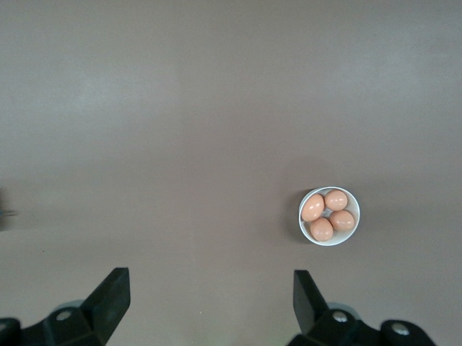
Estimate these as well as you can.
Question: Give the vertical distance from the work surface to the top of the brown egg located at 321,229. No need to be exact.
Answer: 2 inches

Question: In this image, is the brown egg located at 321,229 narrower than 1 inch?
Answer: nope

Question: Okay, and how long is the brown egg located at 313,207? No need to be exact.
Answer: 2 inches

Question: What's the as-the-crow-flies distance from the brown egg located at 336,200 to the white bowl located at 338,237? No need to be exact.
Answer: 3 inches

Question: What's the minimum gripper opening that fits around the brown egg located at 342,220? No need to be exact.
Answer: 2 inches

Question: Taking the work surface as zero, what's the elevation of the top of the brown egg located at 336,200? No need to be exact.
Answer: 2 inches

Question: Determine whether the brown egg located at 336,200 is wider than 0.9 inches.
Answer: yep

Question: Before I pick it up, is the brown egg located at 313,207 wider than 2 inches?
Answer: nope

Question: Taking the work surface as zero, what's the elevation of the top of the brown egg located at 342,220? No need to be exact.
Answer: 2 inches

